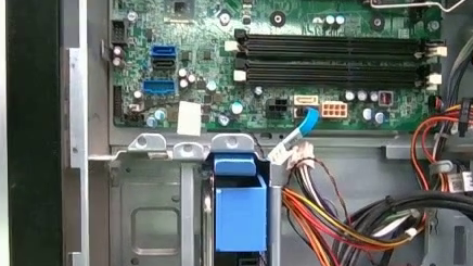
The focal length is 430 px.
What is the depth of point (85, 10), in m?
0.160
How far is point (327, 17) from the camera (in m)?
0.311
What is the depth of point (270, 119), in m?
0.317
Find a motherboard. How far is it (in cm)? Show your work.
Location: (244, 19)
Endpoints: (112, 17), (440, 17)
Size in the image = 440 - 112 = 328 px
Physical size ≈ 24.4 cm
Depth = focal length * physical size / size in the image = 430 * 24.4 / 328 = 32.0 cm
